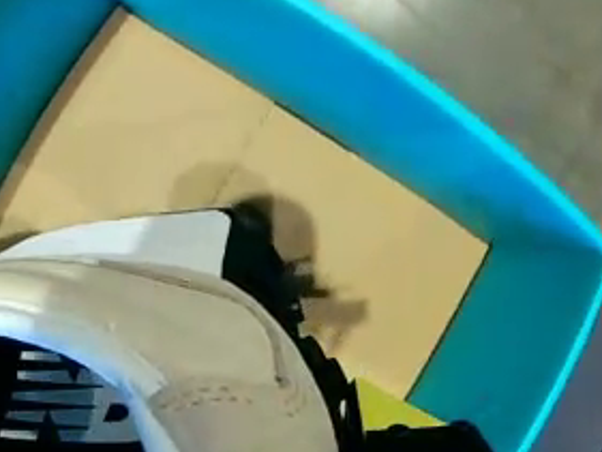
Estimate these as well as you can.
Range to point [502, 16]? A rough figure will do.
=> 1275 millimeters
What distance is point [343, 198] from the camera at? A rough figure will do.
=> 329 millimeters
Check whether the distance from the camera to point [386, 294] exceeds 190 millimeters. Write 1 for yes and 0 for no.
=> 1
Distance from point [502, 16] to point [343, 198]? A rough figure will do.
=> 1324 millimeters
Distance from point [420, 191] to point [390, 382]? A rough figure will do.
=> 153 millimeters
Tell me the distance between the camera and point [181, 91]. A rough figure will do.
=> 302 millimeters
